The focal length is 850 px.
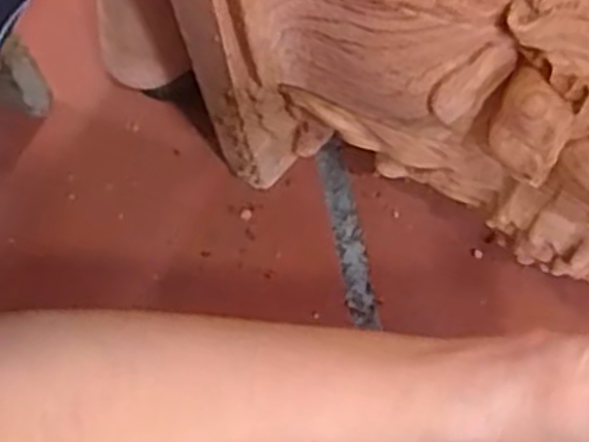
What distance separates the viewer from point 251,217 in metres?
0.604

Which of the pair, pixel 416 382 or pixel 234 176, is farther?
pixel 234 176

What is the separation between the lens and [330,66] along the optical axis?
1.396ft

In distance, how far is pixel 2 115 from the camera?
651mm

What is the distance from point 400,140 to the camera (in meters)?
0.471

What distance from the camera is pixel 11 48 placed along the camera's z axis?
0.572 meters

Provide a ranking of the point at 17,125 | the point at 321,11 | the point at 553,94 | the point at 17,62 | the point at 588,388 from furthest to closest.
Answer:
1. the point at 17,125
2. the point at 17,62
3. the point at 321,11
4. the point at 553,94
5. the point at 588,388

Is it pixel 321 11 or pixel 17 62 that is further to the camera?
pixel 17 62

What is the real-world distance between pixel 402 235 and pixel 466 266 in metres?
0.050

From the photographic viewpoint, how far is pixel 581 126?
357 millimetres

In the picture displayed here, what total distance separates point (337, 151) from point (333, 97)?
155 mm

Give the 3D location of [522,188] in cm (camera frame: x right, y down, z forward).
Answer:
(12.8, -1.9, 46.8)

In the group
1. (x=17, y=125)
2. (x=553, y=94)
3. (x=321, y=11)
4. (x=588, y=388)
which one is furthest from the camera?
(x=17, y=125)

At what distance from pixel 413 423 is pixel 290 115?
0.869 feet

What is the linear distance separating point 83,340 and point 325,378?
8.7cm

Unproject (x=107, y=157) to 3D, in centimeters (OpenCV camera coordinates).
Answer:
(-13.1, -4.5, 62.9)

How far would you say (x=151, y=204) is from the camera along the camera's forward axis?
2.003 feet

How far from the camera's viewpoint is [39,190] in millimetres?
621

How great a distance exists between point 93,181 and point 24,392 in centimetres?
34.0

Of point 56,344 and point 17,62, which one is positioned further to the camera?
point 17,62

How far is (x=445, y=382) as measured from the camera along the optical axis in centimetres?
30.0

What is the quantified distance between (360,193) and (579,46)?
0.283 metres

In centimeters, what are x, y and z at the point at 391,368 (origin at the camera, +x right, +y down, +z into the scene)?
(3.5, 5.4, 30.6)
